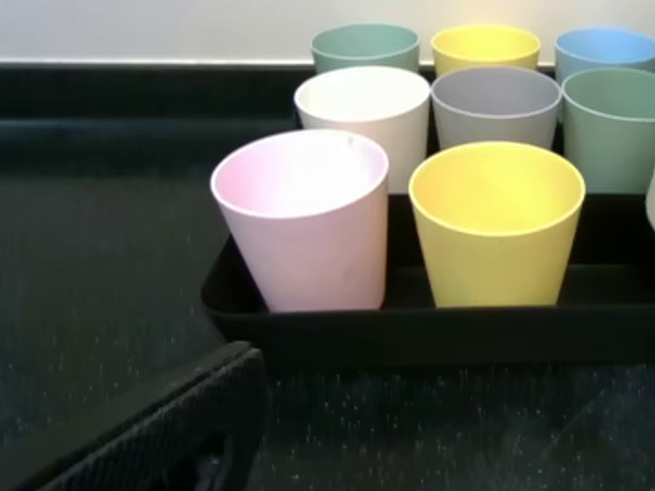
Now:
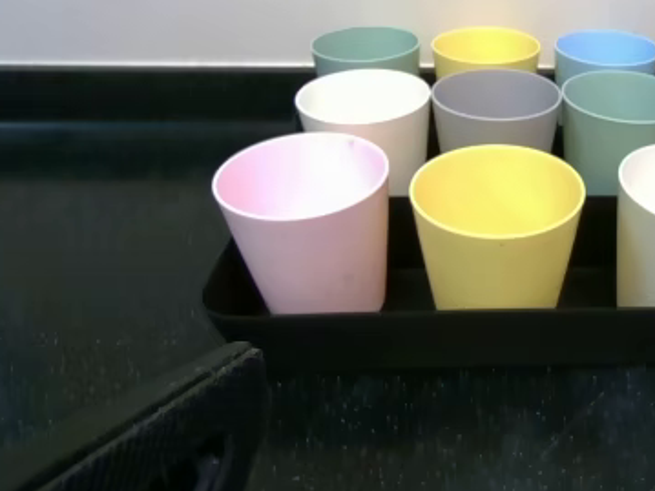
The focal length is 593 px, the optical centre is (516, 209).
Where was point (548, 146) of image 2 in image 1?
[548, 144]
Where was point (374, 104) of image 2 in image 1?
[374, 102]
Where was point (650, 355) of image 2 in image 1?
[650, 353]
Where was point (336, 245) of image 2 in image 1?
[335, 243]
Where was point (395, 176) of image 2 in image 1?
[394, 173]
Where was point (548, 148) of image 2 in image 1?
[548, 145]
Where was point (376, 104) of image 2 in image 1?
[376, 102]
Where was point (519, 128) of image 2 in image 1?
[519, 125]
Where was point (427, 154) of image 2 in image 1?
[427, 151]
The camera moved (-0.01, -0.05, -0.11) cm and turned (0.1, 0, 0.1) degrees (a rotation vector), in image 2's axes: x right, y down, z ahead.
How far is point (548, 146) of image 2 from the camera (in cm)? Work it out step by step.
Match in image 1: (548, 144)
Lens distortion: small
Without the rotation = (548, 144) rotated by (-0.1, 0, -0.1) degrees = (548, 145)
Shift in y = 145 - 146 = -1 px, too small to triangulate
Depth ≈ 35.4 cm
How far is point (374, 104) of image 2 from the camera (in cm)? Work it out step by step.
Match in image 1: (374, 102)
Lens distortion: small
Without the rotation = (374, 102) rotated by (-0.1, 0, -0.1) degrees = (374, 103)
Shift in y = 103 - 104 = -1 px, too small to triangulate
Depth ≈ 37.3 cm
